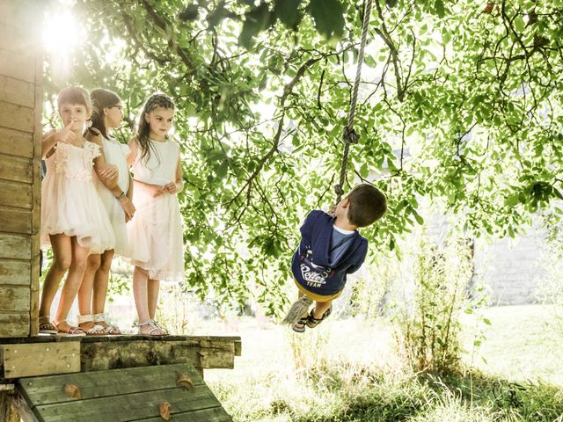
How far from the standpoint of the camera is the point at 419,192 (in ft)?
20.7

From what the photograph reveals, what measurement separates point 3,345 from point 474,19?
606cm

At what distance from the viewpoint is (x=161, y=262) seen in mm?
4191

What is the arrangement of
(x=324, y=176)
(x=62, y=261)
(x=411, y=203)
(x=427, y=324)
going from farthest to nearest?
(x=427, y=324)
(x=324, y=176)
(x=411, y=203)
(x=62, y=261)

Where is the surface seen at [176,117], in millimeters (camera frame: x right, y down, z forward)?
(-1093, -974, 6785)

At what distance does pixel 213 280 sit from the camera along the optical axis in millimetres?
7215

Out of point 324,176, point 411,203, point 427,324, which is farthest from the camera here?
point 427,324

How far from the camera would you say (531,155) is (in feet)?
24.4

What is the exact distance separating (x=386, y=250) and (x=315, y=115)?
2.59 metres

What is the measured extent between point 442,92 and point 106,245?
404cm

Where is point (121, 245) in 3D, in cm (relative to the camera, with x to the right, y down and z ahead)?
(-98, 21, 398)

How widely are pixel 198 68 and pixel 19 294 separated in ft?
8.25

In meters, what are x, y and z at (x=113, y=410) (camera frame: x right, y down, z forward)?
(-0.81, 0.97, 3.16)

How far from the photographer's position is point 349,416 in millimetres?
7504

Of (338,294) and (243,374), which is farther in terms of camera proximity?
(243,374)

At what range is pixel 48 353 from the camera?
3.10 m

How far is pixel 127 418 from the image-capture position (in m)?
3.17

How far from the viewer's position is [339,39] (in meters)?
1.31

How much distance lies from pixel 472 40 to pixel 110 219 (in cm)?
464

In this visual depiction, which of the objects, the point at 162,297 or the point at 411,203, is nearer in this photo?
the point at 411,203

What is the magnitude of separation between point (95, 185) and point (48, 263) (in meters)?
4.43

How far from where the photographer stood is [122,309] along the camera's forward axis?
52.9 ft
